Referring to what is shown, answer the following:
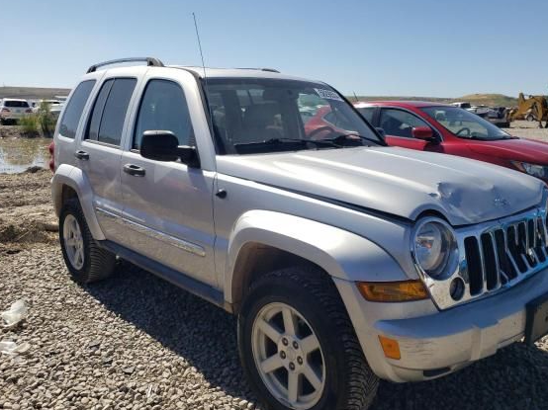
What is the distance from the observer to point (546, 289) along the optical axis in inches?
101

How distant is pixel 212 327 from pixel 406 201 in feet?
7.00

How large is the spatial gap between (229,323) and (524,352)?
7.00 ft

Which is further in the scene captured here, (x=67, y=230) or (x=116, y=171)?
(x=67, y=230)

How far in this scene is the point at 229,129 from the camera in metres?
3.28

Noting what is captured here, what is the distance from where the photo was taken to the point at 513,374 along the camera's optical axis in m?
3.15

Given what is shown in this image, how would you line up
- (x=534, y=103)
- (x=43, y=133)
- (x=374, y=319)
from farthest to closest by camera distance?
1. (x=534, y=103)
2. (x=43, y=133)
3. (x=374, y=319)

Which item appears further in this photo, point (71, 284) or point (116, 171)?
point (71, 284)

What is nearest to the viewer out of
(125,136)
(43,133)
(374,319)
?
(374,319)

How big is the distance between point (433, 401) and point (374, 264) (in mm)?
1234

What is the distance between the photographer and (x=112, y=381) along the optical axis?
10.5 feet

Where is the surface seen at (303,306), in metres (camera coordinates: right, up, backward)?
(0.14, -0.48, -2.41)

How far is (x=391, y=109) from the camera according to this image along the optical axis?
7288 millimetres

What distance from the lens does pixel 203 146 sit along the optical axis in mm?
3189

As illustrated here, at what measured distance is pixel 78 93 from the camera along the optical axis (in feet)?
16.3

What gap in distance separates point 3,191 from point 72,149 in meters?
6.64

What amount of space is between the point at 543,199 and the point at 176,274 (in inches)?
93.9

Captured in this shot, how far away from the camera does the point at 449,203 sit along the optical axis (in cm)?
243

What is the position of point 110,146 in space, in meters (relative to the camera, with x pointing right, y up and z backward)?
(-1.32, 0.47, -4.15)

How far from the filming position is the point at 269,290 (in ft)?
8.50

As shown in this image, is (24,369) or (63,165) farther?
(63,165)

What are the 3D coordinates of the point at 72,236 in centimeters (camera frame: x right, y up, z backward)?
(-195, -31, -499)

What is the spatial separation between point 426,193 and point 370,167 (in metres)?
0.49
